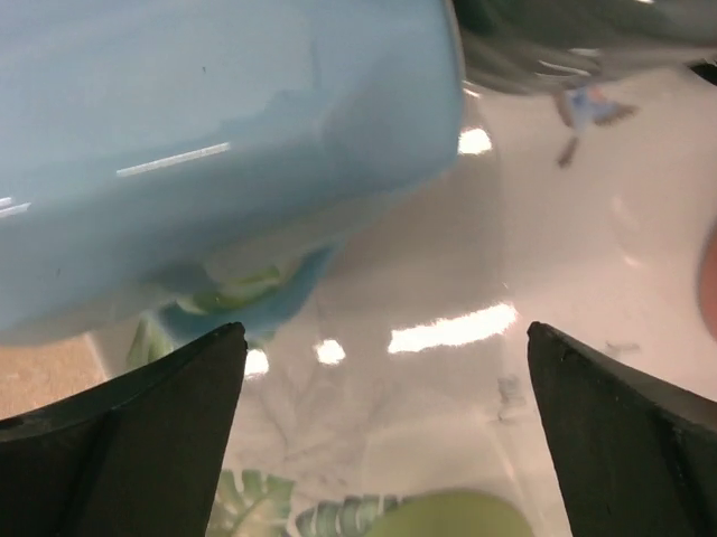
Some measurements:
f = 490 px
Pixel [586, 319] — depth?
approximately 17.7 centimeters

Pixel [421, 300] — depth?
approximately 17.4 centimeters

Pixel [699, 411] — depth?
approximately 7.8 centimeters

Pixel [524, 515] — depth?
approximately 20.6 centimeters

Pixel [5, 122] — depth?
approximately 8.0 centimeters

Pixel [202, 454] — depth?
approximately 11.4 centimeters

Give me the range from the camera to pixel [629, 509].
approximately 8.4 centimeters

